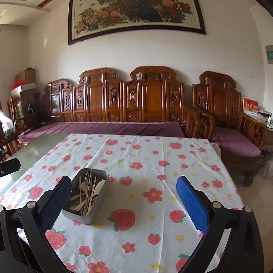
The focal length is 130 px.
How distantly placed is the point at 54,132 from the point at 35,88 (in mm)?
1132

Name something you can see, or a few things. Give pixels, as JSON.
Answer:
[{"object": "armchair", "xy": [235, 143]}, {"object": "tin", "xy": [80, 214]}]

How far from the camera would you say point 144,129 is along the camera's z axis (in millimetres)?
1254

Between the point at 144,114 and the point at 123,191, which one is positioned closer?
the point at 123,191

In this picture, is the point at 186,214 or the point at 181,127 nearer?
the point at 186,214

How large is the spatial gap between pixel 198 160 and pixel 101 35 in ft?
5.679

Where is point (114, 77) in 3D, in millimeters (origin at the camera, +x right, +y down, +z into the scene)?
(-251, -713, 1431)

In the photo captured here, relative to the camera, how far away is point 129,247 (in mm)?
244

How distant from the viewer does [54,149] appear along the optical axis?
71.5 centimetres

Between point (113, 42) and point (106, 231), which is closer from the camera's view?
point (106, 231)

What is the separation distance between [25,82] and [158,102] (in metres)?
2.094

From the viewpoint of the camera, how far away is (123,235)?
0.920ft

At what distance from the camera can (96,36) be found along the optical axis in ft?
4.076

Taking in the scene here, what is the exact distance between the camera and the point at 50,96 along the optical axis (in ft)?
5.331

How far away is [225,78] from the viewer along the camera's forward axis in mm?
1180

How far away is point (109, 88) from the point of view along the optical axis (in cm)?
147.0

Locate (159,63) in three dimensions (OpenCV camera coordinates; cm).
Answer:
(28.2, -84.6, 132.4)

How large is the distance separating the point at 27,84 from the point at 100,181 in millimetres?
2082
